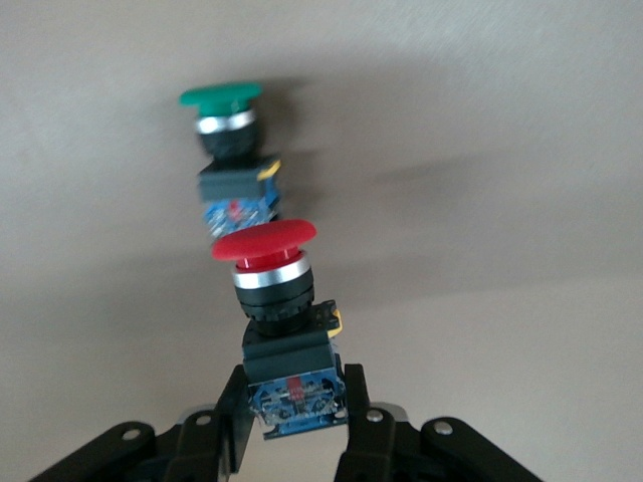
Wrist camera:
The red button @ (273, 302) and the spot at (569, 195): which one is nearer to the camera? The red button @ (273, 302)
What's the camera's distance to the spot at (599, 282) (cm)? 22.2 centimeters
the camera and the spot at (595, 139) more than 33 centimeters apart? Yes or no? No
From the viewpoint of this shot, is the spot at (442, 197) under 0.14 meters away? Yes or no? No
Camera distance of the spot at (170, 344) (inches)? 11.4 inches
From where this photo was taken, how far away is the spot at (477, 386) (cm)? 26.5 centimeters
